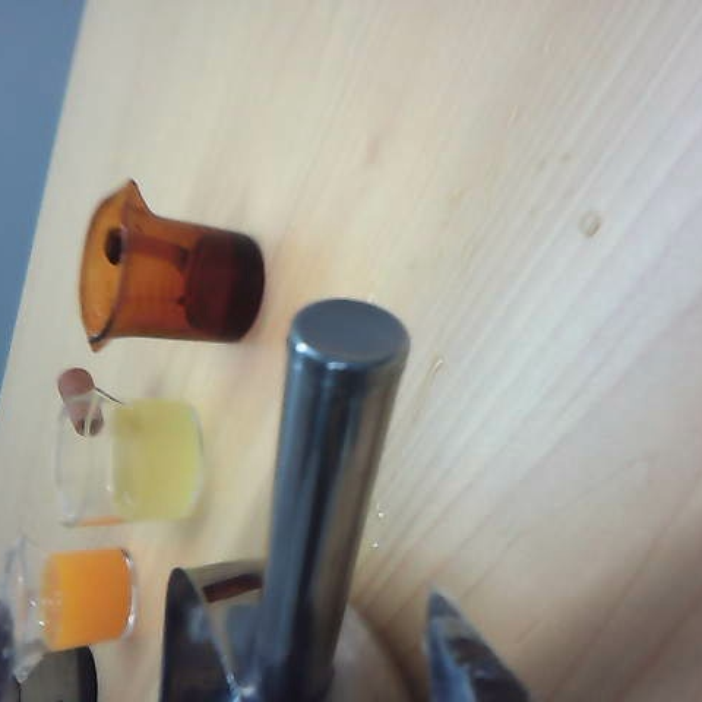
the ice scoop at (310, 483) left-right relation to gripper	right
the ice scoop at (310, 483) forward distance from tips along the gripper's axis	1.8 cm
